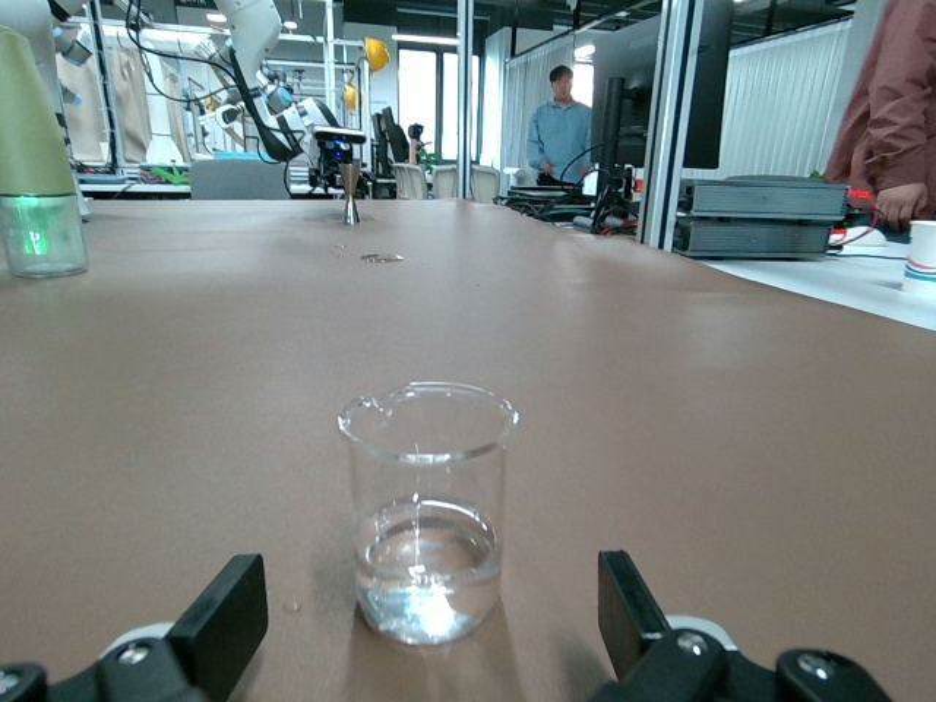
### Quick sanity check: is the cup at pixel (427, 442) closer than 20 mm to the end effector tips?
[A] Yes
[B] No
[B] No

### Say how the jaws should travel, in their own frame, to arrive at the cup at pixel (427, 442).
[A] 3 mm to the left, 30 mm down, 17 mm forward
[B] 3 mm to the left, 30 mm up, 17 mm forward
[B] 3 mm to the left, 30 mm up, 17 mm forward

